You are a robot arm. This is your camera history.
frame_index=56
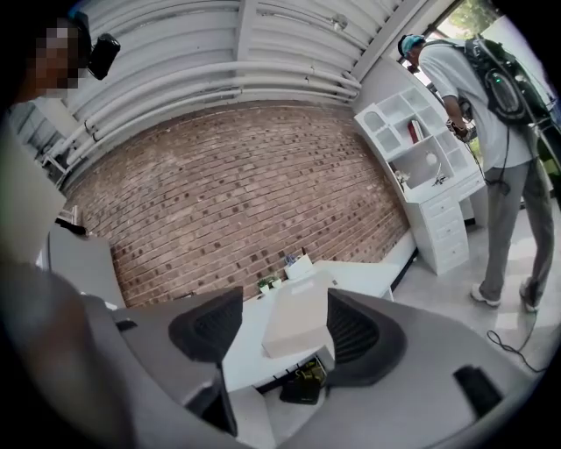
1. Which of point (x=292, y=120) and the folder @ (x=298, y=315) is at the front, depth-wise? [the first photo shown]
The folder @ (x=298, y=315) is the nearer one.
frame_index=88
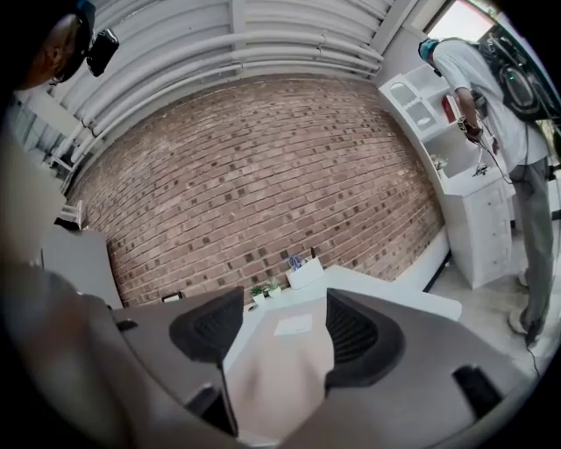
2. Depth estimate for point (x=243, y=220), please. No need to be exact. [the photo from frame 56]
Somewhere near 91 centimeters.
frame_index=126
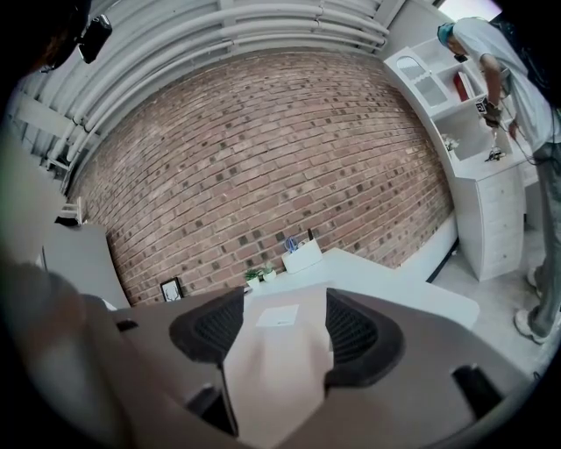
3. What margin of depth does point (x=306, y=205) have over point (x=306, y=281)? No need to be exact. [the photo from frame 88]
Point (x=306, y=205) is 16 centimeters farther back.
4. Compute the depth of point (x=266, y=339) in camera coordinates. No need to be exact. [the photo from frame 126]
The depth is 19 centimeters.
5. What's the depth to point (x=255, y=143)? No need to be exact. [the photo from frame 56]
I'd estimate 108 centimeters.
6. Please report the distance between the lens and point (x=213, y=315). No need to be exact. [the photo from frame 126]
I'd say 6 centimeters.
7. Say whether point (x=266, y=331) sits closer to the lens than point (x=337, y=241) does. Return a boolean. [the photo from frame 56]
True
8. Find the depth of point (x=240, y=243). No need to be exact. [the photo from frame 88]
Somewhere near 70 centimeters.
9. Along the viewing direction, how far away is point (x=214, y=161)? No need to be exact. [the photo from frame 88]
Its depth is about 74 centimeters.
